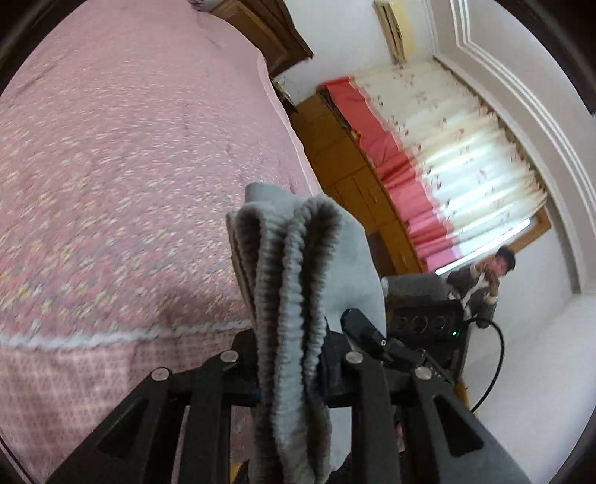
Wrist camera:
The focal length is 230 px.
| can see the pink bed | YES |
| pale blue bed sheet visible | NO |
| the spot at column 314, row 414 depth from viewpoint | 8cm |
